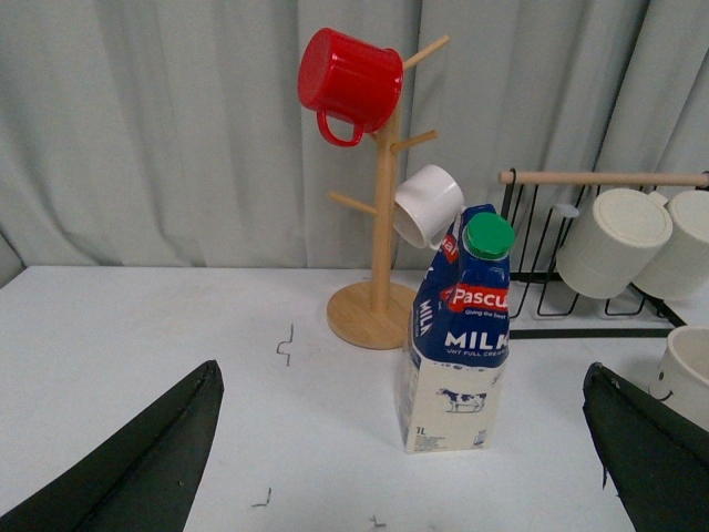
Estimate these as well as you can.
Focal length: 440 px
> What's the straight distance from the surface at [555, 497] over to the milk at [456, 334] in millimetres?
Around 170 millimeters, point to point.
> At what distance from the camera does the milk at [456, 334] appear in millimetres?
About 307 millimeters from the camera.
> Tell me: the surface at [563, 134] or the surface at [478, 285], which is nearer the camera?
I'd say the surface at [478, 285].
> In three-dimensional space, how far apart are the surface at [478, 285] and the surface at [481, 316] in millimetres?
I'd say 23 millimeters.
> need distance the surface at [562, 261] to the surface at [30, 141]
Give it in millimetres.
About 632 millimeters, straight-line.
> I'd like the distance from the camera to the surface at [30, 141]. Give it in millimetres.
The surface at [30, 141] sits about 516 millimeters away.
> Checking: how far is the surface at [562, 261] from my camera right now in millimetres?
Roughly 496 millimeters from the viewpoint.
